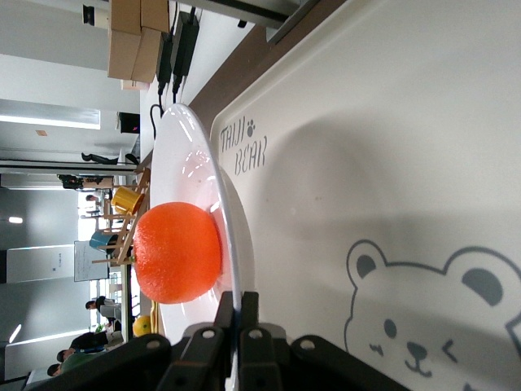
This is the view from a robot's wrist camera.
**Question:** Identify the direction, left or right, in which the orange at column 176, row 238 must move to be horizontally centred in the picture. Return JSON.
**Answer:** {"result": "right"}

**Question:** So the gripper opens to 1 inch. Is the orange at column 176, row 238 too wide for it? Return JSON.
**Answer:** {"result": true}

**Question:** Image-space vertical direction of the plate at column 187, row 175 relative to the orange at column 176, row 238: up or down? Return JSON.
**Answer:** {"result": "up"}

